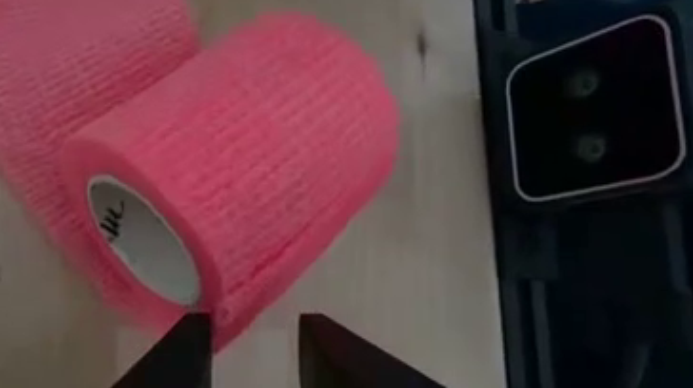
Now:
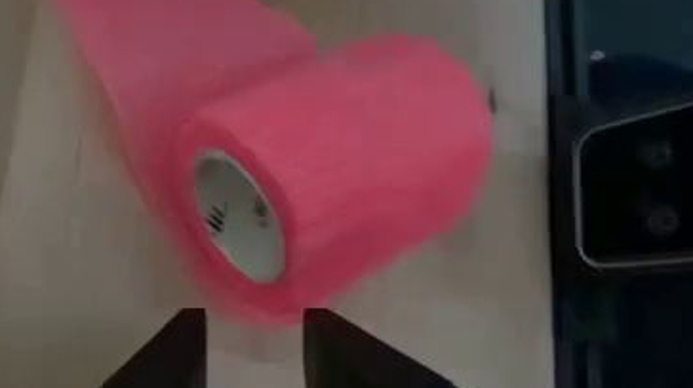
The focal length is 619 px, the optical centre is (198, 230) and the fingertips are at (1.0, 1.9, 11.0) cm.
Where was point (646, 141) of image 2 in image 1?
[572, 71]
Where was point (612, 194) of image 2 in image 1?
[543, 127]
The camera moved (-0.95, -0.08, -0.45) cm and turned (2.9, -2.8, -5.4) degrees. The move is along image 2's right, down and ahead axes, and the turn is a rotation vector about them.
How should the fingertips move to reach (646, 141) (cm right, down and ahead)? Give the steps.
Same point in image 1: (572, 71)
Lens distortion: small
With the camera's turn undone = (572, 71) rotated by (-2.9, 2.8, 5.4) degrees = (623, 137)
Parallax in x = 623 - 646 = -23 px
Pixels from centre = 623 - 198 = 425 px
Depth = (focal length * move right - pixels from centre * move ahead) / parallax = (619 * (-0.95) - 425 * (-0.45)) / (-23) = (-588.05 - (-191.25)) / (-23) = -396.8 / (-23) = 17.3 cm
Right of the camera: about 12.7 cm
Down from the camera: about -2.5 cm
From the fingertips = (right, down, depth) - fingertips = (12.7, -2.5, 17.3) - (1.0, 1.9, 11.0) = (11.7, -4.4, 6.3) cm
Between the fingers? no
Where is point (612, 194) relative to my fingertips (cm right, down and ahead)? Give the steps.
Same point in image 1: (543, 127)
Lens distortion: small
With the camera's turn undone = (543, 127) rotated by (-2.9, 2.8, 5.4) degrees = (589, 191)
Parallax in x = 589 - 612 = -23 px
Pixels from centre = 589 - 198 = 391 px
Depth = (focal length * move right - pixels from centre * move ahead) / parallax = (619 * (-0.95) - 391 * (-0.45)) / (-23) = (-588.05 - (-175.95)) / (-23) = -412.1 / (-23) = 17.9 cm
Right of the camera = (x - centre x) * depth / focal length = (612 - 198) * 17.9 / 619 = 12.0 cm
Down from the camera = (y - centre y) * depth / focal length = (194 - 230) * 17.9 / 619 = -1.0 cm
From the fingertips = (right, down, depth) - fingertips = (12.0, -1.0, 17.9) - (1.0, 1.9, 11.0) = (11.0, -2.9, 6.9) cm
Between the fingers? no
